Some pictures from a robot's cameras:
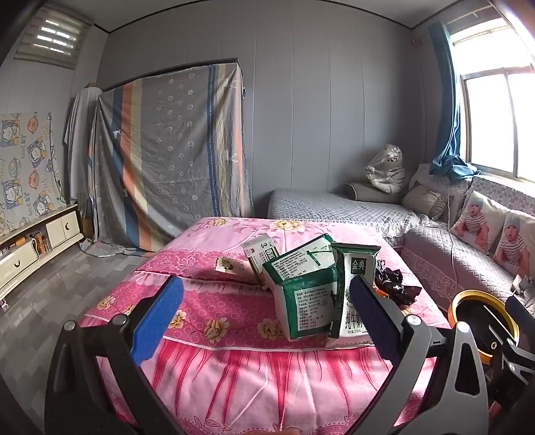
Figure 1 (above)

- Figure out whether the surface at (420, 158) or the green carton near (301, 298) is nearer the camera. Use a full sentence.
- In this photo, of the green carton near (301, 298) and the surface at (420, 158), the one closer to the camera is the green carton near (301, 298).
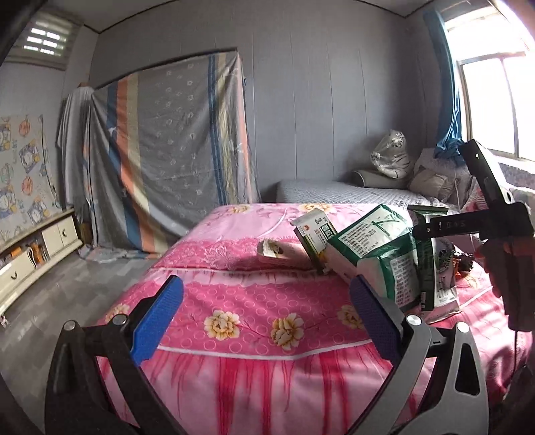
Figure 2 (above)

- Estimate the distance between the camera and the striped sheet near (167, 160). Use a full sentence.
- The camera sees the striped sheet near (167, 160) at a depth of 5 ft.
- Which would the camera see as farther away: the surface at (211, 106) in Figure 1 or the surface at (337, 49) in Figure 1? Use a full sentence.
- Of the surface at (211, 106) in Figure 1 and the surface at (337, 49) in Figure 1, the camera is farther from the surface at (337, 49) in Figure 1.
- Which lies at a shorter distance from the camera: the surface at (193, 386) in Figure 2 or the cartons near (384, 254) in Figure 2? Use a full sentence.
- Out of the surface at (193, 386) in Figure 2 and the cartons near (384, 254) in Figure 2, closest to the camera is the surface at (193, 386) in Figure 2.
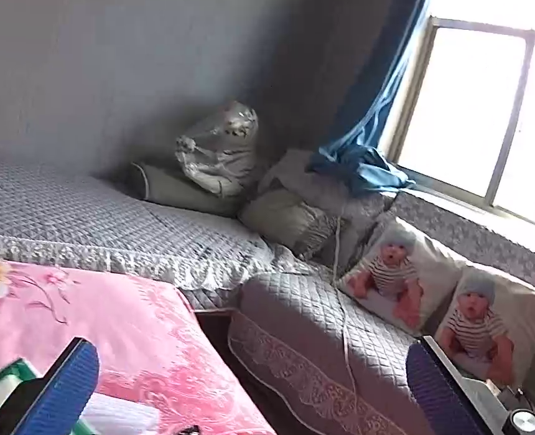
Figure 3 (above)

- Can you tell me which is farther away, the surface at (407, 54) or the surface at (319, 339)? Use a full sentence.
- Measured from the camera, the farther of the surface at (407, 54) and the surface at (319, 339) is the surface at (407, 54).
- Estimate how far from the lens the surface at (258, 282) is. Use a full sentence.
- Seen from the camera, the surface at (258, 282) lies at a depth of 4 ft.
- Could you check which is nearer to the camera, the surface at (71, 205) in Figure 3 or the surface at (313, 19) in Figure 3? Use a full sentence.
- Comparing the surface at (71, 205) in Figure 3 and the surface at (313, 19) in Figure 3, the smaller distance from the camera belongs to the surface at (71, 205) in Figure 3.
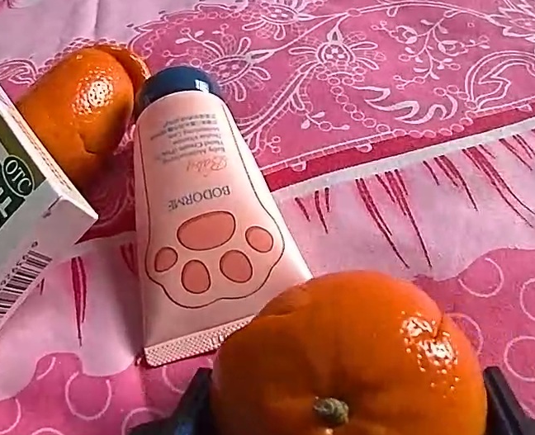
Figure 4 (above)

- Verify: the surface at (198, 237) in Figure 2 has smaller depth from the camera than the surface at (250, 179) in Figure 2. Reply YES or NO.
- YES
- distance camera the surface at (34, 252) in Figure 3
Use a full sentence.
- The photo places the surface at (34, 252) in Figure 3 at a depth of 3 ft.
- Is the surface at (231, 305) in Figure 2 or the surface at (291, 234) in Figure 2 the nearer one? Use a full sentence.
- Of the surface at (231, 305) in Figure 2 and the surface at (291, 234) in Figure 2, the camera is closer to the surface at (231, 305) in Figure 2.
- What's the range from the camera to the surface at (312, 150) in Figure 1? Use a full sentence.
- Measured from the camera, the surface at (312, 150) in Figure 1 is 7 ft away.
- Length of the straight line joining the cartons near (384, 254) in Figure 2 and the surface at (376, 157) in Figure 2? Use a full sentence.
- The straight-line distance between the cartons near (384, 254) in Figure 2 and the surface at (376, 157) in Figure 2 is 6 ft.
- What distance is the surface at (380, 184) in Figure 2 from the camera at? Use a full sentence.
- The distance between the lens and the surface at (380, 184) in Figure 2 is 6 ft.
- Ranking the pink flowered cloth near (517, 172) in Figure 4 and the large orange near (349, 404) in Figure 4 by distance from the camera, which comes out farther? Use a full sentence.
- Measured from the camera, the farther of the pink flowered cloth near (517, 172) in Figure 4 and the large orange near (349, 404) in Figure 4 is the pink flowered cloth.
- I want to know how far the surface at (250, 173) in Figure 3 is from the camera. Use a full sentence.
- As far as I can tell, the surface at (250, 173) in Figure 3 is 7 ft from the camera.
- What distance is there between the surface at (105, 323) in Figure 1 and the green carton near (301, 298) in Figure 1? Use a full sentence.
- In the real scene, the surface at (105, 323) in Figure 1 and the green carton near (301, 298) in Figure 1 are separated by 1 ft, point to point.
